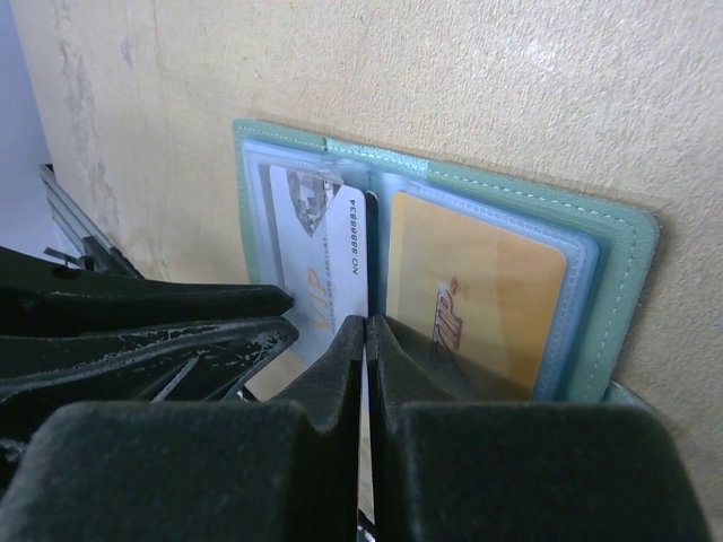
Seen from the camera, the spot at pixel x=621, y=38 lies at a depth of 0.084 m.
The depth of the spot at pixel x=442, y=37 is 0.111 m.
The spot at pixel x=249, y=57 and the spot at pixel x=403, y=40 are 0.082 m apart.
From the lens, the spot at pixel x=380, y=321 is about 0.136 m away.
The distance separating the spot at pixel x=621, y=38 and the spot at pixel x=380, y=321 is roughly 0.091 m.
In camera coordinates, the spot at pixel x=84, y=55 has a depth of 0.329 m.
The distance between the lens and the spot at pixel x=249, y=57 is 0.175 m.
